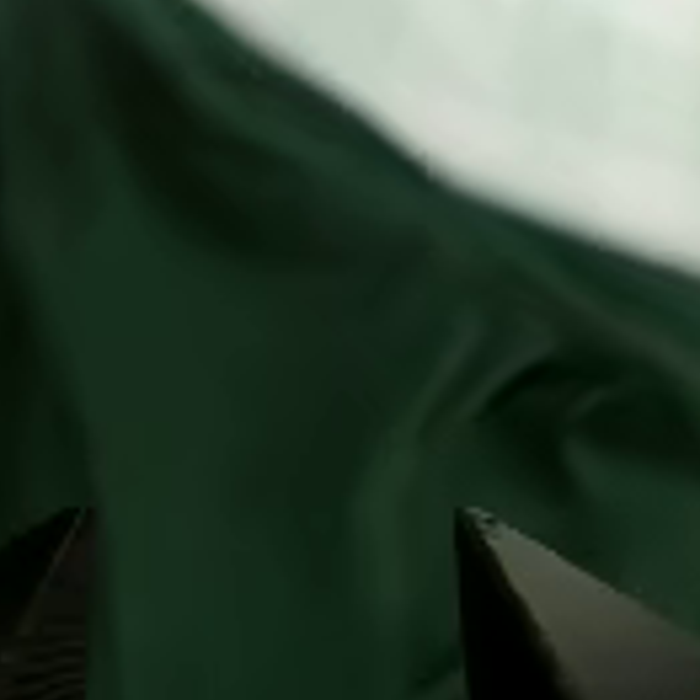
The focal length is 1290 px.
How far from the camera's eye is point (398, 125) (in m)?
0.33

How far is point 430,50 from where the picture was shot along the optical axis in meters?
0.34

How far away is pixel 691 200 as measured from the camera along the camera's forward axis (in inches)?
15.69

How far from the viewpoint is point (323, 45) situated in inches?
12.50

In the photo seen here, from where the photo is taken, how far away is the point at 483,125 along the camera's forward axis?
34.9 cm

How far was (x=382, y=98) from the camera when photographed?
12.94 inches

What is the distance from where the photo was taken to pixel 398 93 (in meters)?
0.33
